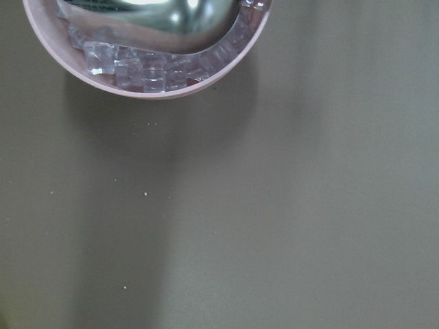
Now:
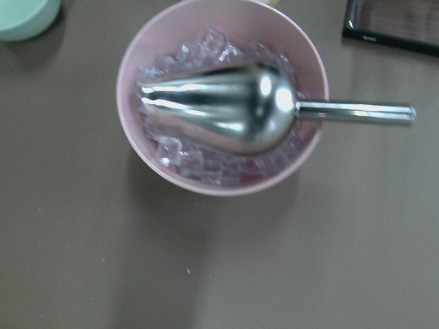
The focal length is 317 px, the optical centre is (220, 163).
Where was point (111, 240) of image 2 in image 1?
[60, 172]
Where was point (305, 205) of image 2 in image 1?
[266, 112]
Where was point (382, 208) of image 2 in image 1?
[349, 106]
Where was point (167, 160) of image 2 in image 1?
[99, 71]
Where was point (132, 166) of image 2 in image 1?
[70, 89]
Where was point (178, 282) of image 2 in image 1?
[138, 206]
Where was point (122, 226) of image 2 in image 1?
[69, 156]
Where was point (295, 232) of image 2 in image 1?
[258, 141]
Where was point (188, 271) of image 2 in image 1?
[145, 194]
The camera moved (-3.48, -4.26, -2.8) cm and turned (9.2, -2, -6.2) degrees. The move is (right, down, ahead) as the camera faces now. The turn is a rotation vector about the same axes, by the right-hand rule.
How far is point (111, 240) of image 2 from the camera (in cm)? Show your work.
Match in image 1: (60, 172)
Lens distortion: small
Corrected for the turn = (60, 172) rotated by (-9.2, 2, 6.2) degrees = (69, 206)
Parallax in x = 69 - 111 = -42 px
Pixels from centre = 69 - 220 = -151 px
Depth = (focal length · move right - pixels from centre · move ahead) / parallax = (317 · (-3.48) - (-151) · (-2.8)) / (-42) = (-1103.16 - 422.8) / (-42) = -1525.96 / (-42) = 36.3 cm
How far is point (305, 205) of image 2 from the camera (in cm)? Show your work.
Match in image 1: (266, 112)
Lens distortion: small
Corrected for the turn = (266, 112) rotated by (-9.2, 2, 6.2) degrees = (279, 169)
Parallax in y = 169 - 205 = -36 px
Pixels from centre = 169 - 163 = 6 px
Depth = (focal length · move down - pixels from centre · move ahead) / parallax = (317 · (-4.26) - 6 · (-2.8)) / (-36) = (-1350.42 - (-16.8)) / (-36) = -1333.62 / (-36) = 37.0 cm
